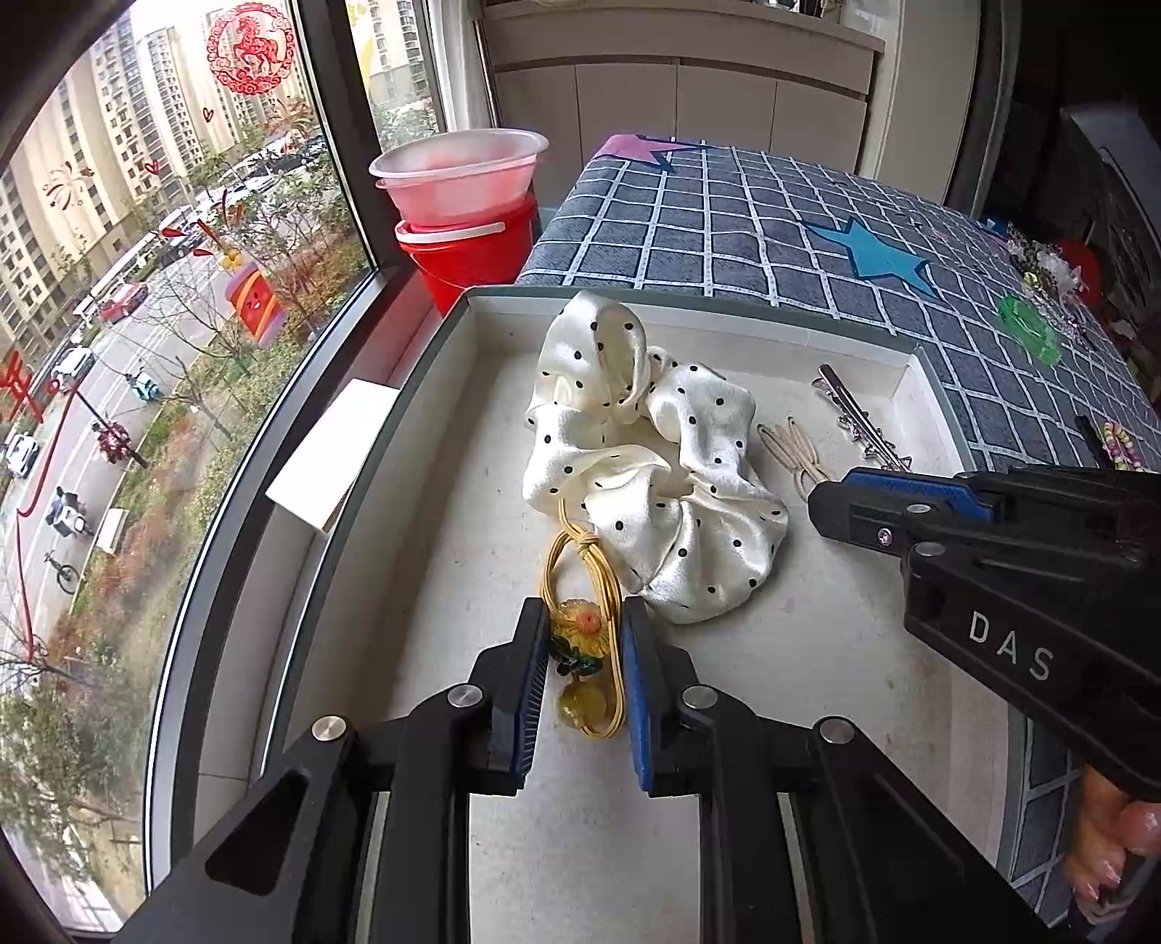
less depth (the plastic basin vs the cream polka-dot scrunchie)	cream polka-dot scrunchie
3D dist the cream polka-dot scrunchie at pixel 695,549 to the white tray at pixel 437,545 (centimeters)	8.6
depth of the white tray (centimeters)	14.8
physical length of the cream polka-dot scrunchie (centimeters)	9.3
